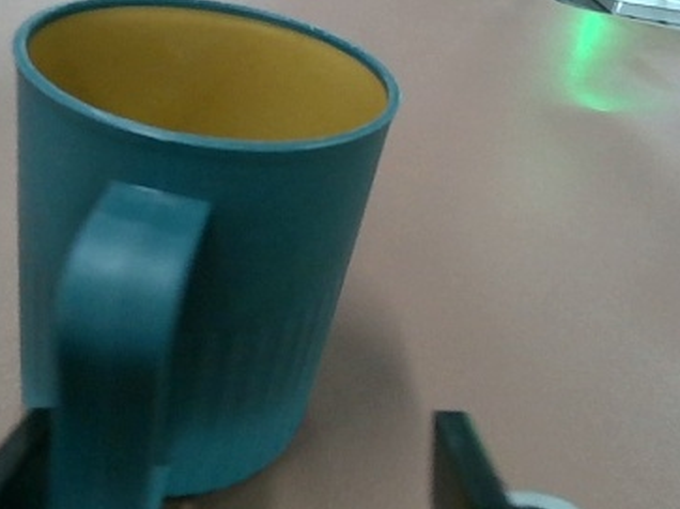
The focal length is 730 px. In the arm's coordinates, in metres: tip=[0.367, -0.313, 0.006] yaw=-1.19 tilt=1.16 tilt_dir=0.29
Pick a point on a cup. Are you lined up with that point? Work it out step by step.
Cup: at (256, 115)
Where the gripper would land if it went straight down: (251, 431)
Gap right in the image ≈ -0.009 m
Gap up in the image ≈ 0.059 m
Image right, in the arm's axes = (cos(yaw), sin(yaw)) = (cos(-1.19), sin(-1.19)) = (0.372, -0.928)
Image up, in the arm's axes = (-sin(yaw), cos(yaw)) = (0.928, 0.372)
Move = gap right · image right + gap up · image up = -0.009 · (0.372, -0.928) + 0.059 · (0.928, 0.372) = (0.051, 0.030) m
Target = tip + move = (0.367, -0.313) + (0.051, 0.030) = (0.418, -0.283) m
Length of the move = √(0.051² + 0.030²) = 0.059 m
Lined up (within 0.02 m)? 0.059 ≥ 0.02, so no
